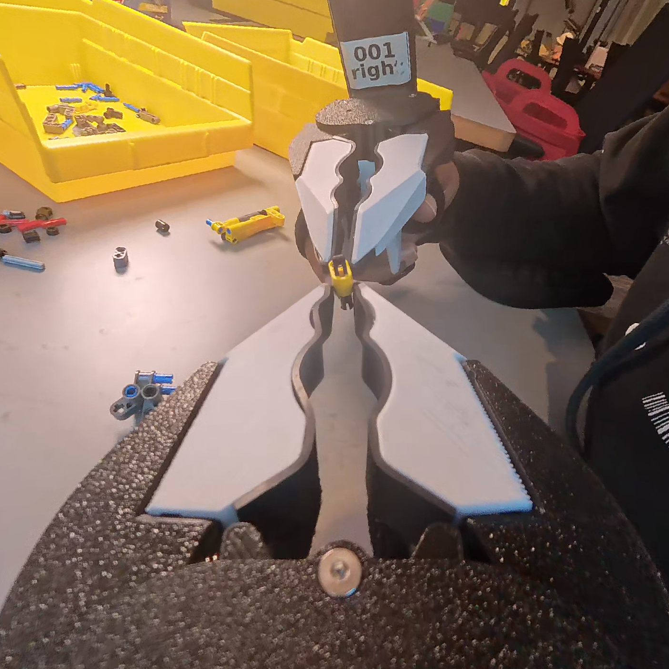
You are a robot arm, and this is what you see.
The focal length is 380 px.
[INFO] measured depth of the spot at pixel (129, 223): 32cm
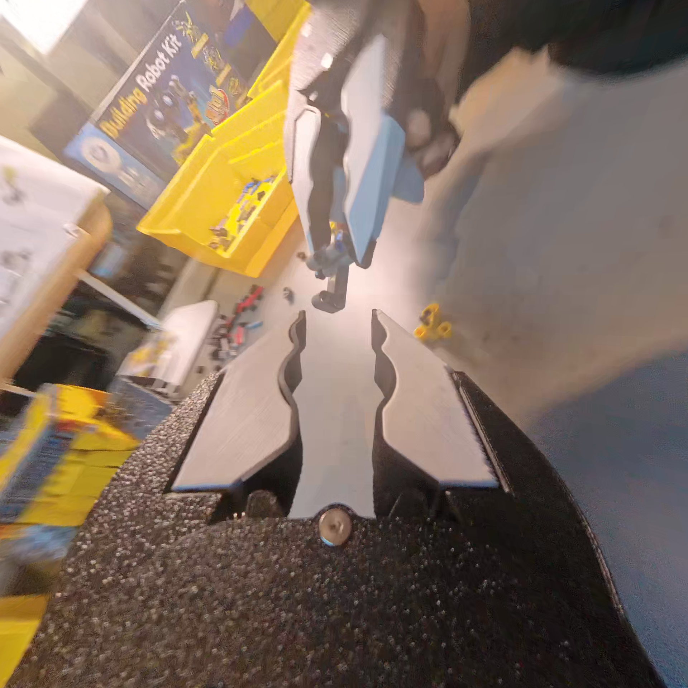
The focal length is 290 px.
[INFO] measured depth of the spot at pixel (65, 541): 23cm
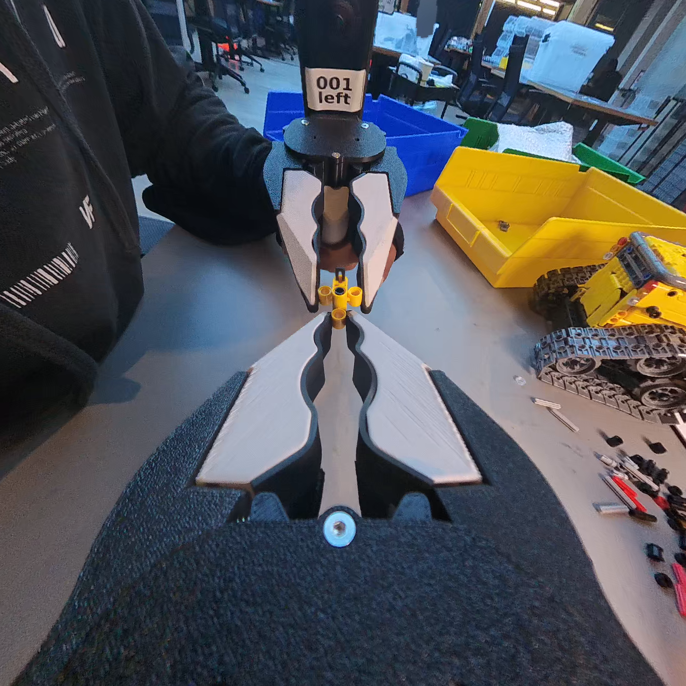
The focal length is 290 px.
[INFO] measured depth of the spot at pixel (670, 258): 24cm
